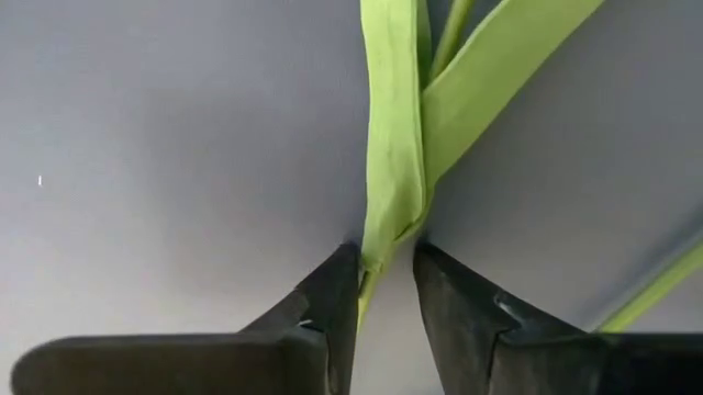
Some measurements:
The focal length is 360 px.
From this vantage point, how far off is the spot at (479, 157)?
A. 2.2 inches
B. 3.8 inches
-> B. 3.8 inches
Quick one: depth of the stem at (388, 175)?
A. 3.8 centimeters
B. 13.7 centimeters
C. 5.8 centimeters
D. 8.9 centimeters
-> D. 8.9 centimeters
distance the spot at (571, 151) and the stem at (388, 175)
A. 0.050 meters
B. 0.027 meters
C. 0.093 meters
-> A. 0.050 meters
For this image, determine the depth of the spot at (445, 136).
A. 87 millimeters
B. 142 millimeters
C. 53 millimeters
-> A. 87 millimeters
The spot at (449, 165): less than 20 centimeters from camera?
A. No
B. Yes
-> B. Yes
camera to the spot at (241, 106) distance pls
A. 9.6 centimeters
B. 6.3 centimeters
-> A. 9.6 centimeters
